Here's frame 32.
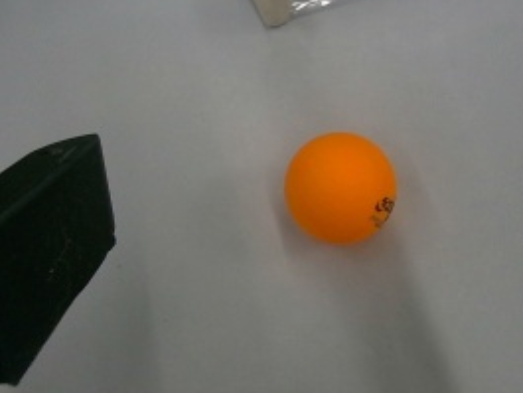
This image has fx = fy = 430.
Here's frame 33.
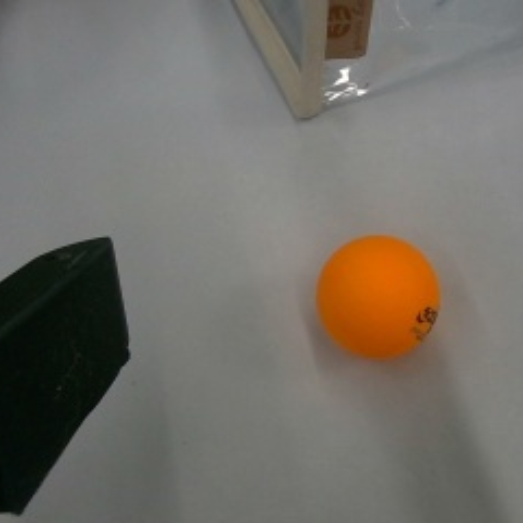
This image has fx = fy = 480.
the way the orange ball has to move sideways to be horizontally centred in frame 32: left.
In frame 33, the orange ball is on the right.
